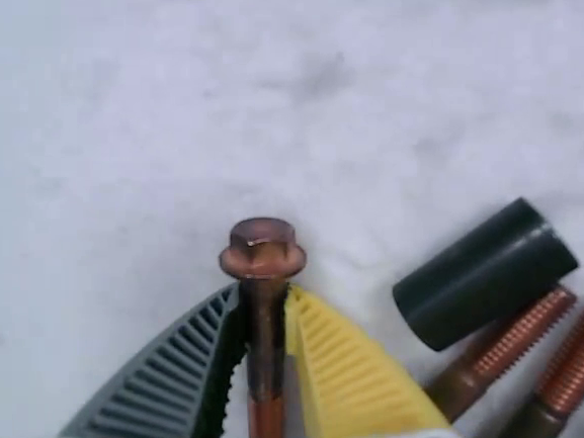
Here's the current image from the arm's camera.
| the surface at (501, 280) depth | 10.4 centimeters |
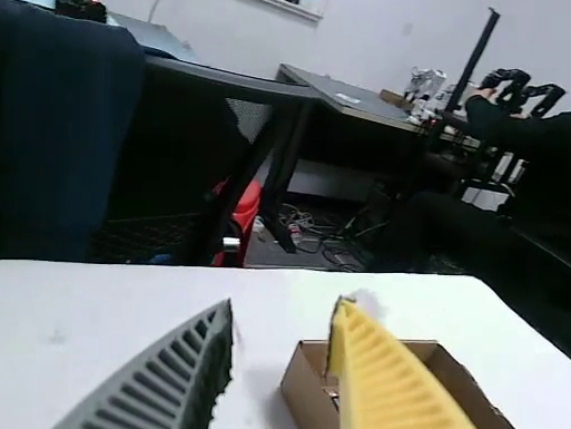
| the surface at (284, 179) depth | 182.7 centimeters |
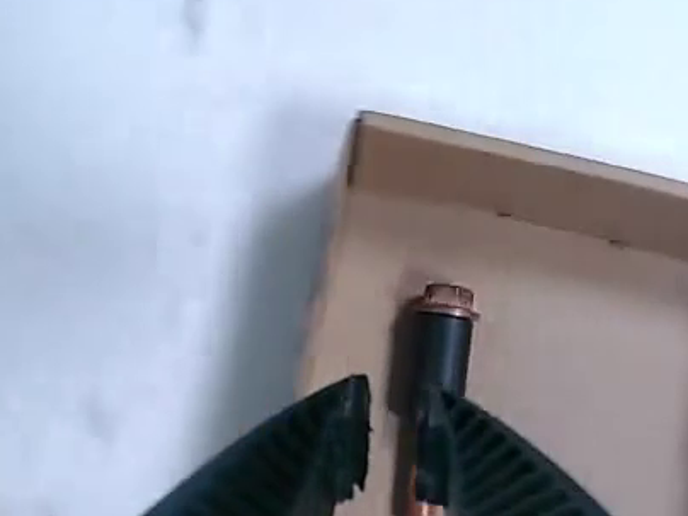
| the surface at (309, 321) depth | 22.1 centimeters |
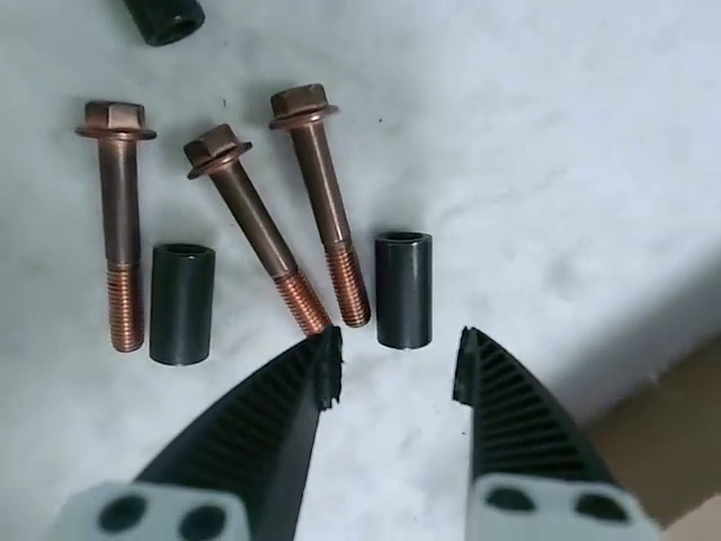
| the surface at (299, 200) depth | 15.5 centimeters |
